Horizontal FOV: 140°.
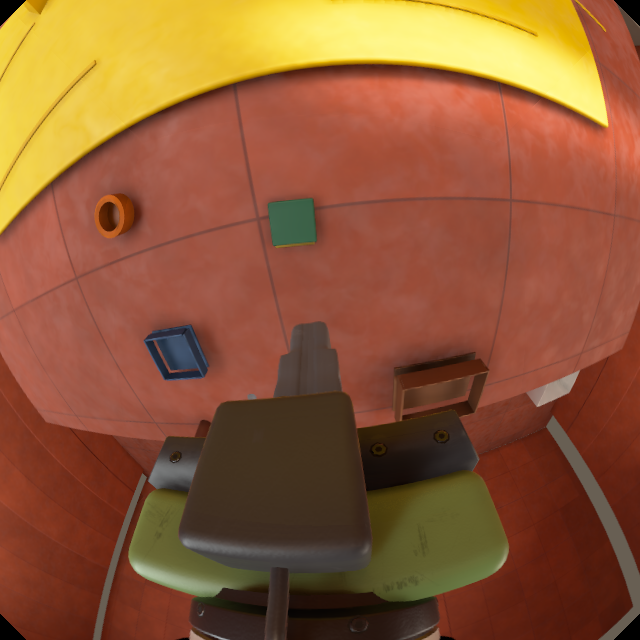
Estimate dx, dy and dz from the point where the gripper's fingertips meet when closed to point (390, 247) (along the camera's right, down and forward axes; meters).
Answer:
(0.081, -0.092, 0.111)

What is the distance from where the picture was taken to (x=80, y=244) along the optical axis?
243mm

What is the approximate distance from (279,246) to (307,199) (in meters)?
0.056

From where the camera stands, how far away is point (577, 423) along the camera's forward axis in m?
1.348

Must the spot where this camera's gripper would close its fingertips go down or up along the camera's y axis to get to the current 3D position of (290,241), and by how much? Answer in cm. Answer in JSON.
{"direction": "up", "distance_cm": 9.3}

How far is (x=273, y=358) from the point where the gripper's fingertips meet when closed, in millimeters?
189

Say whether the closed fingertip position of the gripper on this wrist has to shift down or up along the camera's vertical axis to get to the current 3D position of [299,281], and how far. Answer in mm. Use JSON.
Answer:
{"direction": "up", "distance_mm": 56}

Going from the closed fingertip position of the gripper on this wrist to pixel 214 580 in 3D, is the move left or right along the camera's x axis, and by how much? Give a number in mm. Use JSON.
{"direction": "left", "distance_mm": 18}

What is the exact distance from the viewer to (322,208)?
0.248 metres

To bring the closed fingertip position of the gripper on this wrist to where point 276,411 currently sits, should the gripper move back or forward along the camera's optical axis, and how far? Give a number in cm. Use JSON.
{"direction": "back", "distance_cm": 10.6}

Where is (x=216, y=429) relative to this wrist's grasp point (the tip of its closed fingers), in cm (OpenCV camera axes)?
(-1.7, 0.9, -10.9)

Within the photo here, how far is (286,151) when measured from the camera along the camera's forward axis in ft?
0.716

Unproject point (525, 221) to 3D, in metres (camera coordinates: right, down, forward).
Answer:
(0.265, -0.127, 0.248)

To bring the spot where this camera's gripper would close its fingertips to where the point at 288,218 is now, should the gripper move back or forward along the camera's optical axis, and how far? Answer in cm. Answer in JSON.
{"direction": "forward", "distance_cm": 8.7}

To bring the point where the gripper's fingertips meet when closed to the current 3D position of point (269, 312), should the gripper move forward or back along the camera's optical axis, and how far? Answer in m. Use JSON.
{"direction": "forward", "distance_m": 0.145}

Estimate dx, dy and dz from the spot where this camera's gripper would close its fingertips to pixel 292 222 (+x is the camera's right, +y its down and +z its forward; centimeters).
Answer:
(-2.3, -11.0, 8.9)

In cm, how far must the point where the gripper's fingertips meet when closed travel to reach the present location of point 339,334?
16.4

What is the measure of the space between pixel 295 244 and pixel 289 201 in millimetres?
45

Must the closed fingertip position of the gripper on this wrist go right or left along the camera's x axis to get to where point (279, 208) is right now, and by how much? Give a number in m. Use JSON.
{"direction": "left", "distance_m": 0.035}

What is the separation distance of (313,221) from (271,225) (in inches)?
1.66
